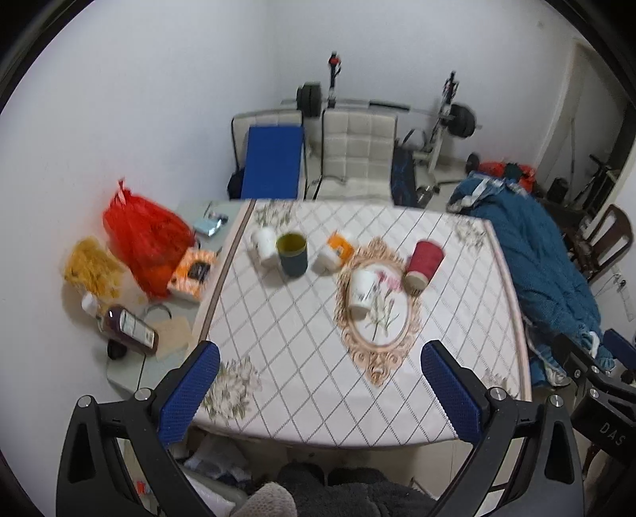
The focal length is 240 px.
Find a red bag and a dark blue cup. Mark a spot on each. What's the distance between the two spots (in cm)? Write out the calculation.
Red bag: pixel (145, 243), depth ≈ 52.4 cm
Dark blue cup: pixel (292, 255), depth ≈ 54.8 cm
Gap across the image ≈ 40.1 cm
Depth gap = 54.8 - 52.4 = 2.4 cm
Straight-line distance = sqrt(gap across the image^2 + depth gap^2) = sqrt(40.1^2 + 2.4^2) = 40.2 cm
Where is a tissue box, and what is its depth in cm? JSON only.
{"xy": [195, 275], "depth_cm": 57.8}
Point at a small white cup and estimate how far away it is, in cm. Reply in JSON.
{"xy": [264, 245], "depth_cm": 62.2}
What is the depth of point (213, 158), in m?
1.034
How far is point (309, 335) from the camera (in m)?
0.545
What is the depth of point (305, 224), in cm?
73.8
